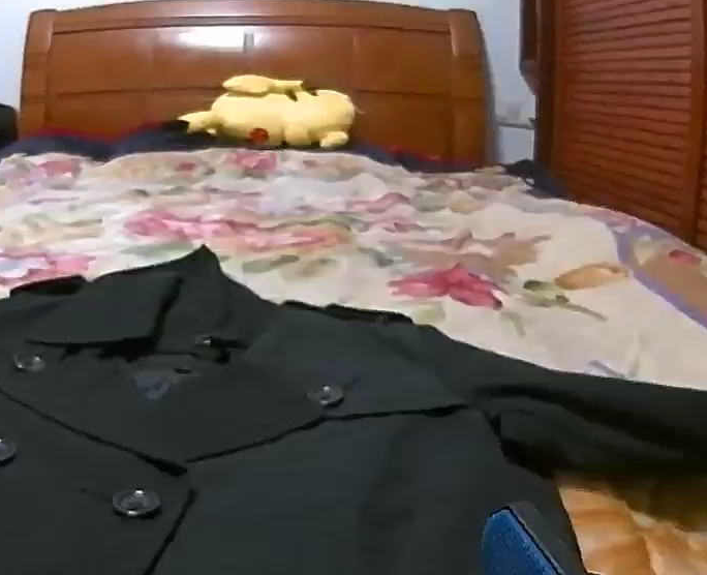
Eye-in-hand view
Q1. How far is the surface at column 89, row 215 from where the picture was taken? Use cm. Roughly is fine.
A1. 102 centimeters

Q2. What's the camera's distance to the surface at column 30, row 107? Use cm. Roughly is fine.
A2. 176 centimeters

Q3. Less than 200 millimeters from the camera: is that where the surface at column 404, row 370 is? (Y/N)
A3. N

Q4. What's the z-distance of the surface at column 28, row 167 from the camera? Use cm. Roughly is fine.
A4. 146 centimeters

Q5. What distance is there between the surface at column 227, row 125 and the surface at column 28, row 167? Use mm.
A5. 535 millimeters

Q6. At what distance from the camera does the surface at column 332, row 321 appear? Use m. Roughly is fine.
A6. 0.52 meters

